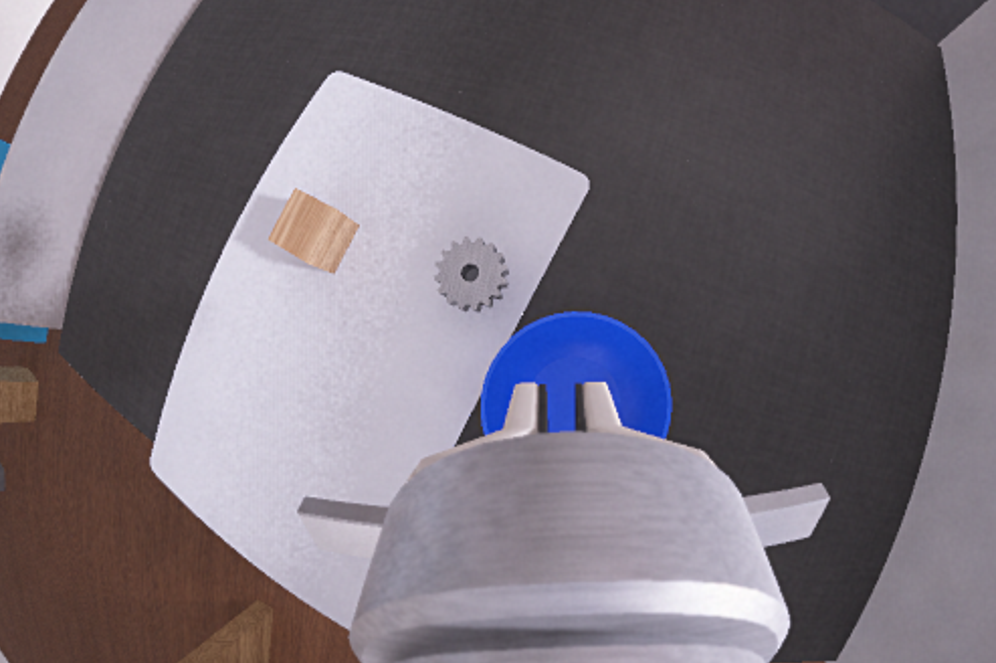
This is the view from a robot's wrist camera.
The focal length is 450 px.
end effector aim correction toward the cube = left by 174mm, then up by 9mm
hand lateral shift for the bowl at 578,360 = right by 17mm
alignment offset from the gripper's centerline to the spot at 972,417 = right by 379mm, then down by 129mm
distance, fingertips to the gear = 202mm
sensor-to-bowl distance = 322mm
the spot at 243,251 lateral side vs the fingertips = left
